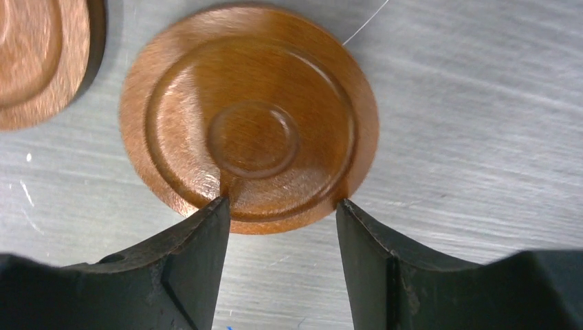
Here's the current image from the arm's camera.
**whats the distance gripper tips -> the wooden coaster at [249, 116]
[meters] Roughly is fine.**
0.05 m

